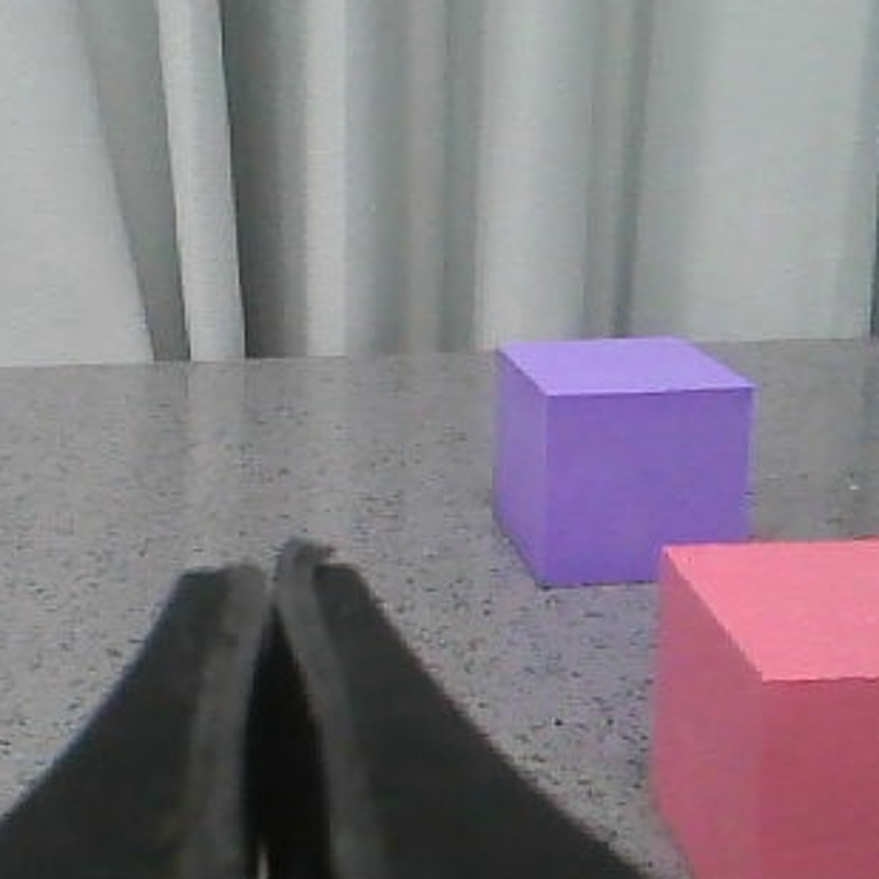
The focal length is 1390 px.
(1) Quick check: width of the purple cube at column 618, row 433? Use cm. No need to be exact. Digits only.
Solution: 8
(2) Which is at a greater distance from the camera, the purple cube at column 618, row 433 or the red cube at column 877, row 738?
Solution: purple cube
